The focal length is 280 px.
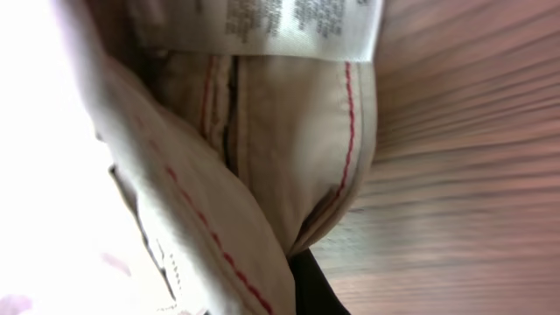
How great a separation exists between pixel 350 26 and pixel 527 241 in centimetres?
13.8

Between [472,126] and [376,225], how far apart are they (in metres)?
0.071

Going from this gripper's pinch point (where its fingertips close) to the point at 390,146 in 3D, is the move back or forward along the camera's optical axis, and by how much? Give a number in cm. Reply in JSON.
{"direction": "forward", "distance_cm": 5.0}

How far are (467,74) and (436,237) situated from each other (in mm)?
87

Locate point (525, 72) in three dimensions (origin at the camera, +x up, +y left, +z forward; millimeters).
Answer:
(35, -104, 118)

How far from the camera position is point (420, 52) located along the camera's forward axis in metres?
0.126

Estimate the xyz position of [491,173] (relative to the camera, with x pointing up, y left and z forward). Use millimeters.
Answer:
(-8, -103, 135)

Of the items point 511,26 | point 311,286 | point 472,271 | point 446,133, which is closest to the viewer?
point 311,286

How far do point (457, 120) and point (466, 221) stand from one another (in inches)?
2.18

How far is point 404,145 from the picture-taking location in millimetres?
143

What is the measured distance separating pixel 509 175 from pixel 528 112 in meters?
0.030

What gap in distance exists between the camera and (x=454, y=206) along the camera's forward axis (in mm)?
146

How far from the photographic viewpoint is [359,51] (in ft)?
0.426

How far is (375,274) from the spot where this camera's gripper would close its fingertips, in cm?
10.8

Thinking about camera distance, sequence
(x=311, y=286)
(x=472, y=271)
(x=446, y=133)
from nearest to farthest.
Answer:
(x=311, y=286) < (x=446, y=133) < (x=472, y=271)

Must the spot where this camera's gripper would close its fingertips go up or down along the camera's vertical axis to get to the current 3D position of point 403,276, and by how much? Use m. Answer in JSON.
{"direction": "down", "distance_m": 0.038}

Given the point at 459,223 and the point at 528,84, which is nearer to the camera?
the point at 528,84

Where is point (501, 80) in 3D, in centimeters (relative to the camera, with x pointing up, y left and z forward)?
(3.2, -9.7, 12.1)

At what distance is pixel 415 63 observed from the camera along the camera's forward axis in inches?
5.06

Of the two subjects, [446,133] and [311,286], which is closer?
[311,286]

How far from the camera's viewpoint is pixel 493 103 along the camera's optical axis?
0.125 meters

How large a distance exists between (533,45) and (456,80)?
2.8 centimetres

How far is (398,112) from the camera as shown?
0.453 feet

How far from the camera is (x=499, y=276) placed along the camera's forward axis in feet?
0.499

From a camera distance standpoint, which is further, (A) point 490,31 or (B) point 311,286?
(A) point 490,31

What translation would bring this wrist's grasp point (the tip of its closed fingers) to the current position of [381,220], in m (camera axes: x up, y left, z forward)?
(-0.002, -0.060, 0.066)

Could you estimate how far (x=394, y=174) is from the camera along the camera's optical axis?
0.150 m
